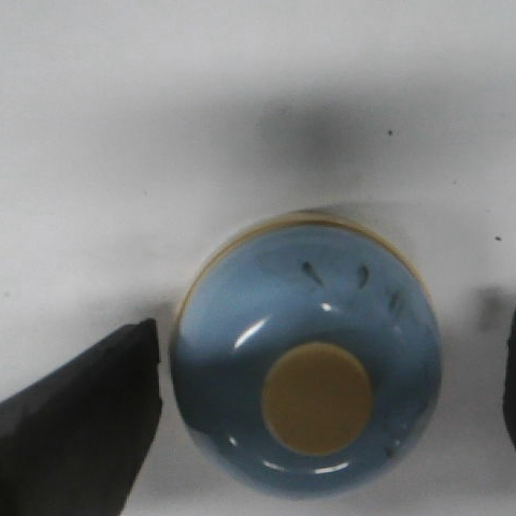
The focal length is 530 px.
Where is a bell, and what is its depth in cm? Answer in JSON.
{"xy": [306, 371], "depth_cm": 9.6}
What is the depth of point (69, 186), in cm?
13.0
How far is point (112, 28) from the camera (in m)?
0.129
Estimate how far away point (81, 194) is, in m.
0.130
